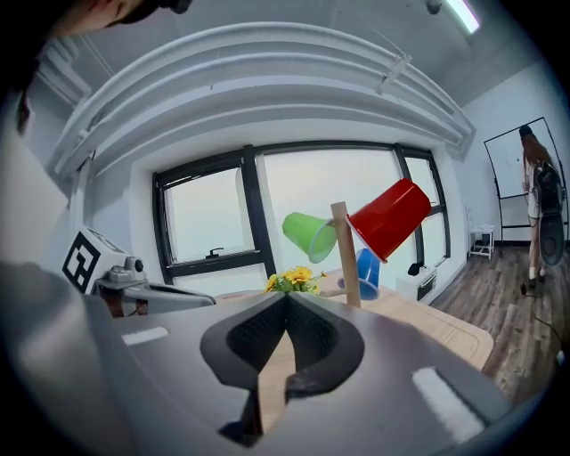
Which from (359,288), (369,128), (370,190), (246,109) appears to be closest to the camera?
(359,288)

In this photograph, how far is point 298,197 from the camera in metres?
1.135

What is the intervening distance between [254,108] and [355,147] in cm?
103.2

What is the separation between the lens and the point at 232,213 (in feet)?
3.488

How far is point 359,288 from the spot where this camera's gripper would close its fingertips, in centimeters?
13.5

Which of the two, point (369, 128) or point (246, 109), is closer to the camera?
point (246, 109)

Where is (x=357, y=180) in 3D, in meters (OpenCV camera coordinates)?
(0.692, -0.447, 1.199)

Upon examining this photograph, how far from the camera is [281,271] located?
1.072 meters

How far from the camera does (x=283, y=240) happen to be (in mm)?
1110

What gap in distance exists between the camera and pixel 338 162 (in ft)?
3.887

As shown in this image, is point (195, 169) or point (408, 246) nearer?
point (195, 169)

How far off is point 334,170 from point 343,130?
0.371 metres

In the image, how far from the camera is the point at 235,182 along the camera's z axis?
1056mm

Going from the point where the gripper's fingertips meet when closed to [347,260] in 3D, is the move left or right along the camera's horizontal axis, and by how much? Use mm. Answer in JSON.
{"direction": "right", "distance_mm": 91}

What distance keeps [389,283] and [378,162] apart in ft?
4.378

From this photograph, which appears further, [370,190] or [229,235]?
[370,190]

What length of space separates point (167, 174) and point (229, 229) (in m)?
0.798

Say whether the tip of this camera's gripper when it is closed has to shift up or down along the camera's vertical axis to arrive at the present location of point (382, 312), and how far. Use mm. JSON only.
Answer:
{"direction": "down", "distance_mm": 220}

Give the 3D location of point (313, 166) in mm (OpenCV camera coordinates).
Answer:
(244, -545, 1157)

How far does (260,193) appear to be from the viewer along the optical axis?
39.43 inches

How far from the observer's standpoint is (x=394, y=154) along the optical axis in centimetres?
125.0

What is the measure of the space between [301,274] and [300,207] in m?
0.753

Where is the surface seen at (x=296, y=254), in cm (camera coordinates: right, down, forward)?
(7.5, 24.1, 111.7)

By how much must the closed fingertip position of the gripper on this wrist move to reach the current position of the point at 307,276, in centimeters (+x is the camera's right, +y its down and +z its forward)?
(7.9, 12.5, 34.4)

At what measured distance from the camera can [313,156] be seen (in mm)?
1159

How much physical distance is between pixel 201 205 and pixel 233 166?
1.413 feet

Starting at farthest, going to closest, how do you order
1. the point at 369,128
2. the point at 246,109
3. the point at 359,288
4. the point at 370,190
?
1. the point at 370,190
2. the point at 369,128
3. the point at 246,109
4. the point at 359,288
